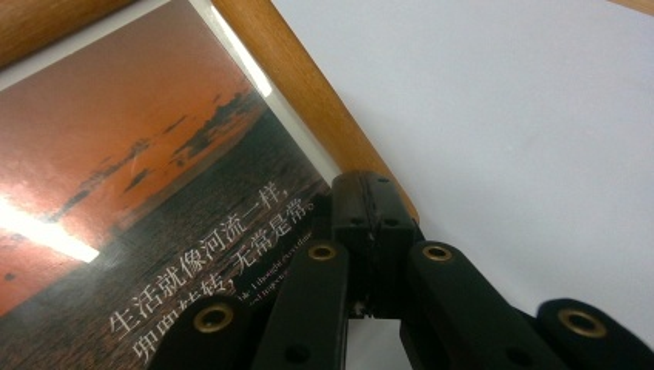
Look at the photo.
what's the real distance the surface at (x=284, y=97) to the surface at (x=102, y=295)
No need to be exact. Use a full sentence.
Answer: The direct distance between the surface at (x=284, y=97) and the surface at (x=102, y=295) works out to 8 centimetres.
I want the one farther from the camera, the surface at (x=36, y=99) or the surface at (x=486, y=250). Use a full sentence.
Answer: For the surface at (x=36, y=99) versus the surface at (x=486, y=250), the deeper object is the surface at (x=486, y=250).
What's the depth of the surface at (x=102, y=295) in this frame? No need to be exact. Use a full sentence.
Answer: The surface at (x=102, y=295) is at a depth of 9 centimetres.
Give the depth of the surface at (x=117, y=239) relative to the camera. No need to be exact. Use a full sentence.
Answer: Measured from the camera, the surface at (x=117, y=239) is 9 centimetres away.
